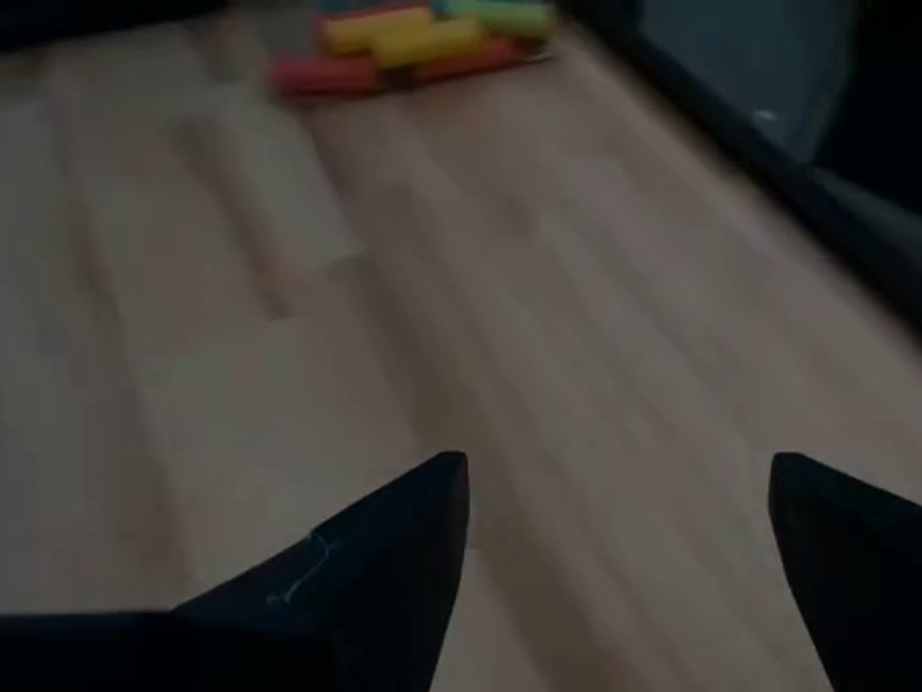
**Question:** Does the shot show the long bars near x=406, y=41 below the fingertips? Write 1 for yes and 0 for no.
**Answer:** 0

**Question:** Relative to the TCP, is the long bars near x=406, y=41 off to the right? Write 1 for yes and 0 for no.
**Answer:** 0

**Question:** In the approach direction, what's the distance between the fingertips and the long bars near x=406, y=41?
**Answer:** 418 mm

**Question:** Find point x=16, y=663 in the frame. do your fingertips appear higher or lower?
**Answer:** higher

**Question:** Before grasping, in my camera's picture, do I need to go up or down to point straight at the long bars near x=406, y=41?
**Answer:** up

